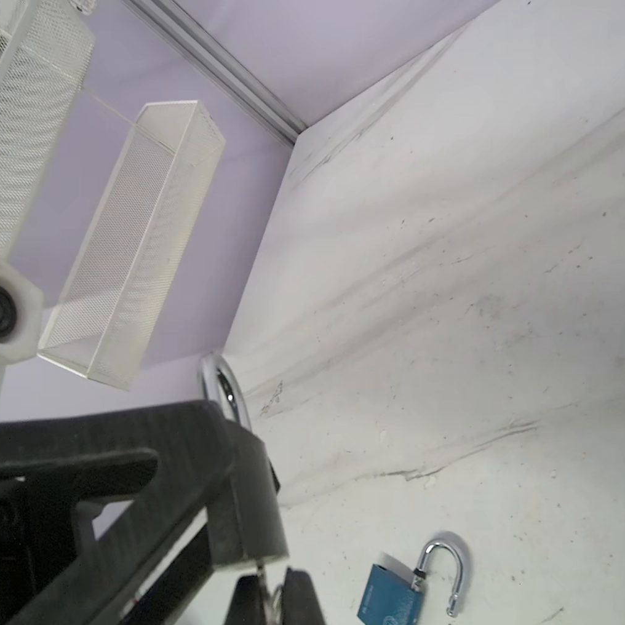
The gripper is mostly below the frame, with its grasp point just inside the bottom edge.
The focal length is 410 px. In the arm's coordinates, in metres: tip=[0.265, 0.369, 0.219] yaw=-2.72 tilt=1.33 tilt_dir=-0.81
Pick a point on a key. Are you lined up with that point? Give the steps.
Key: pixel (268, 608)
Going straight down, the gripper lands at: (265, 594)
Gap right in the picture ≈ 0.009 m
Gap up in the picture ≈ -0.005 m
Picture right, in the arm's axes = (cos(yaw), sin(yaw)) = (cos(-2.72), sin(-2.72)) = (-0.912, -0.409)
Picture up, in the arm's axes = (-sin(yaw), cos(yaw)) = (0.409, -0.912)
Move = gap right · picture right + gap up · picture up = 0.009 · (-0.912, -0.409) + (-0.005) · (0.409, -0.912) = (-0.010, 0.001) m
Goal = tip + move = (0.265, 0.369) + (-0.010, 0.001) = (0.255, 0.370) m
Distance to move = √((-0.010)² + 0.001²) = 0.010 m
Lined up (within 0.02 m)? 0.010 < 0.02, so yes
